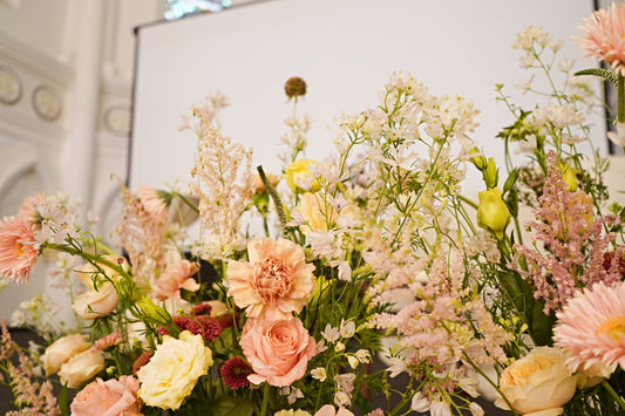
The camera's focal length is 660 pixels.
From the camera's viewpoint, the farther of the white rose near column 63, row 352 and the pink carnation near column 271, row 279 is the white rose.
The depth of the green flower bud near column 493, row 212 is 553 mm.
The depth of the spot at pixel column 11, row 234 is 542 mm.
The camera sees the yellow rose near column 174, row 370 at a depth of 516 mm.
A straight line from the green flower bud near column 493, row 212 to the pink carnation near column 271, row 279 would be 196 mm long.
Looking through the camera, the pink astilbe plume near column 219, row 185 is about 591 mm away.
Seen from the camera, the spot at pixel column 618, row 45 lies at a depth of 455 mm.
